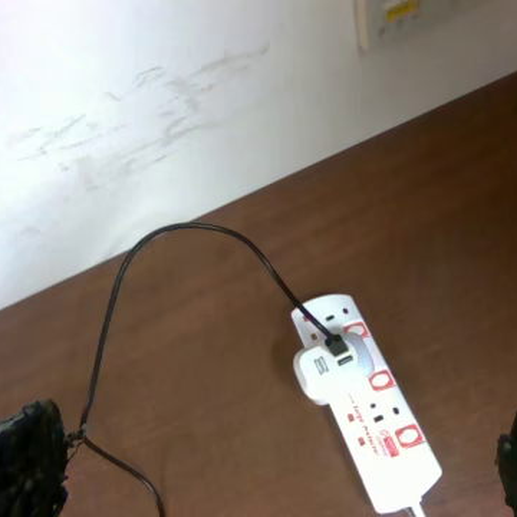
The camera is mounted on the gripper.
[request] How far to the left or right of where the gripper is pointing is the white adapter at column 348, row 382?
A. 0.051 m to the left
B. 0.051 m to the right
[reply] B.
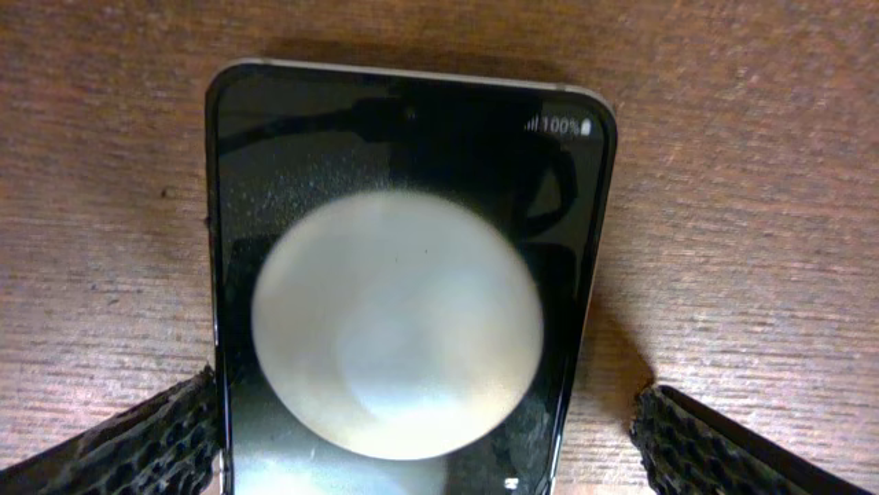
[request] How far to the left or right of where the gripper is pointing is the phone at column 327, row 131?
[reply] 0.019 m to the left
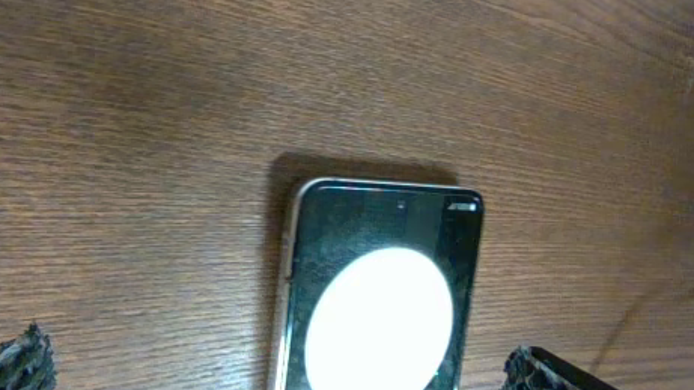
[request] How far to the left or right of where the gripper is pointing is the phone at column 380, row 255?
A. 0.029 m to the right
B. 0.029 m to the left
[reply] A.
